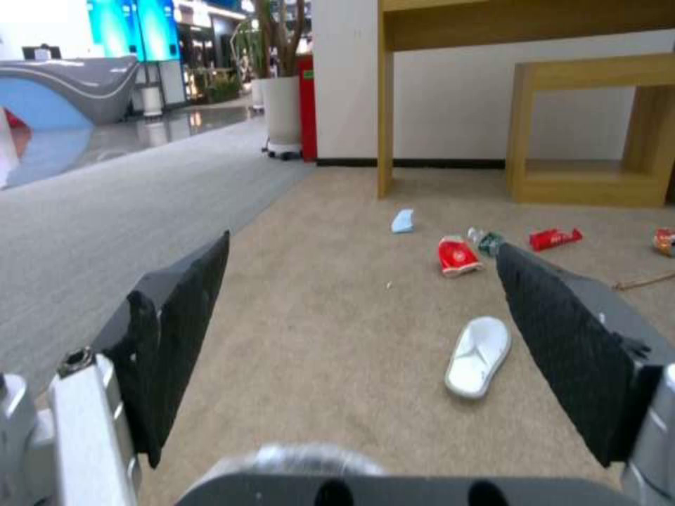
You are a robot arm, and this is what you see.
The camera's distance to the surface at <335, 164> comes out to 2.46 metres.
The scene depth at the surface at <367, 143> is 2.33 metres.
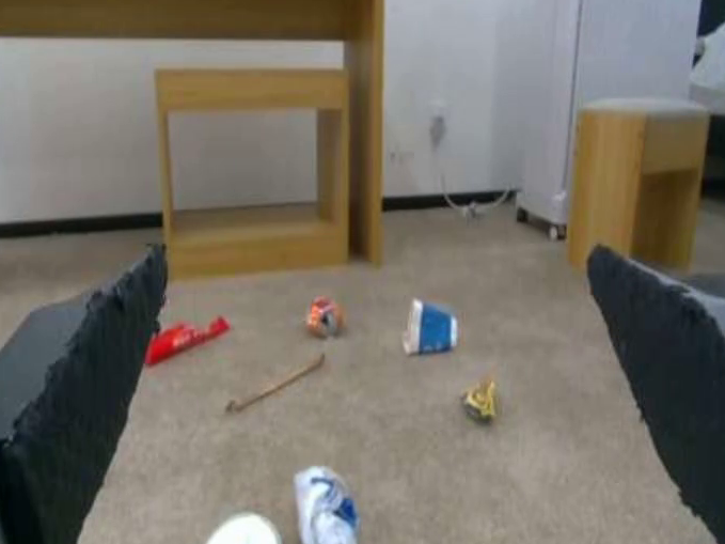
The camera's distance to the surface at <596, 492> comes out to 0.82 metres.
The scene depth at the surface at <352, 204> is 1.81 metres.
